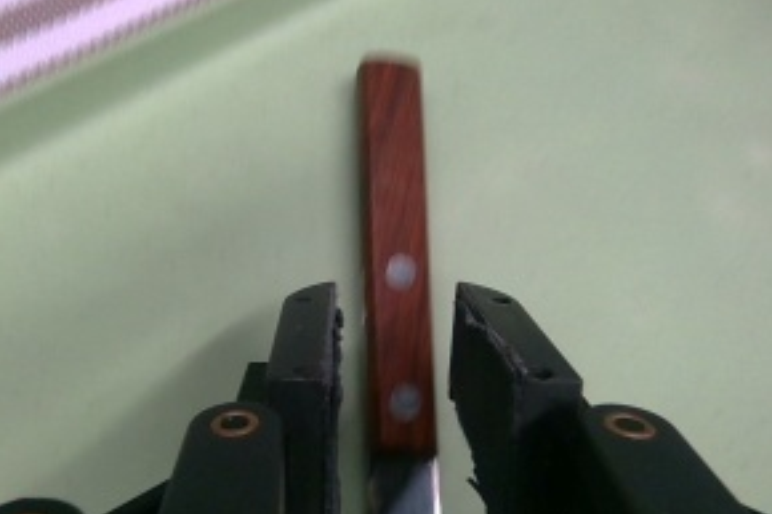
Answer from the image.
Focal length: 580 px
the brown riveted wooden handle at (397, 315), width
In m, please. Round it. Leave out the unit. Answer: 0.01
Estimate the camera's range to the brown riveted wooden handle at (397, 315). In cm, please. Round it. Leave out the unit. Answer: 10
